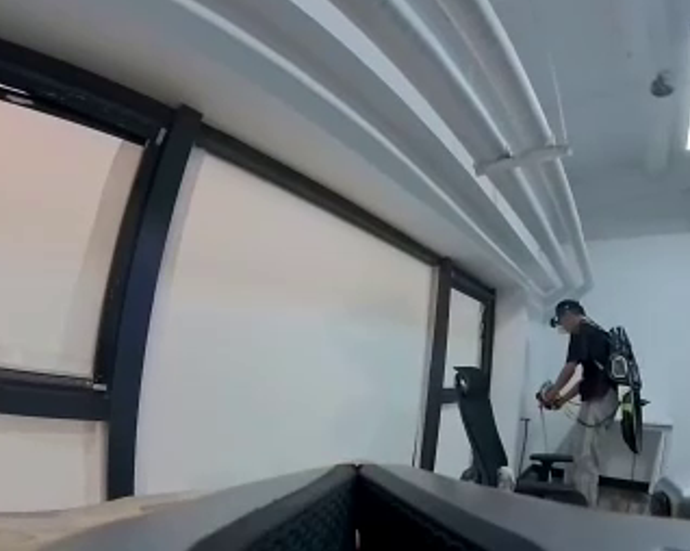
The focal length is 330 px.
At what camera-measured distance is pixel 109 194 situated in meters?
0.86

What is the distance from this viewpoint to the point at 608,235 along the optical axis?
3.03 metres

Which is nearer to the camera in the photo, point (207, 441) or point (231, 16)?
point (231, 16)

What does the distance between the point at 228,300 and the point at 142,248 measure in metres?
0.36

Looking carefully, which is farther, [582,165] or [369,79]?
[582,165]

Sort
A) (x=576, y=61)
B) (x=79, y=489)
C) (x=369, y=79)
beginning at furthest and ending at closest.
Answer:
(x=576, y=61) > (x=369, y=79) > (x=79, y=489)

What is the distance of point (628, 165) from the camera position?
283.2 cm

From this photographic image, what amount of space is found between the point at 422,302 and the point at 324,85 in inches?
53.67

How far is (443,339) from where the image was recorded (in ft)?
6.61

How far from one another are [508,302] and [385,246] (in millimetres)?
1538

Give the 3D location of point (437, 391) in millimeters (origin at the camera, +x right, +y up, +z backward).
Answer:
(582, -729, -1931)

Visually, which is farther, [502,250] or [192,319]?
[502,250]

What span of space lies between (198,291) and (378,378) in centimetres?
103.0

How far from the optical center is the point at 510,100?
3.348 ft

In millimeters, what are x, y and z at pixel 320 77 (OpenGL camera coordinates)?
(-89, 690, -1058)

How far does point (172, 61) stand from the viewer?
0.78m

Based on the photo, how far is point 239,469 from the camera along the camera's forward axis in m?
1.05

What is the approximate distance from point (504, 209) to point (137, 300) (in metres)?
1.94

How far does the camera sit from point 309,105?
1.01 metres

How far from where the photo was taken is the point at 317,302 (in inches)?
55.29

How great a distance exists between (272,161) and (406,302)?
1.09 metres

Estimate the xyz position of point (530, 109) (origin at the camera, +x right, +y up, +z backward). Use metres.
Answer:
(0.664, 0.619, -1.041)

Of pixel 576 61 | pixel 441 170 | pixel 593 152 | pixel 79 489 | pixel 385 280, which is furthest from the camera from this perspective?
pixel 593 152
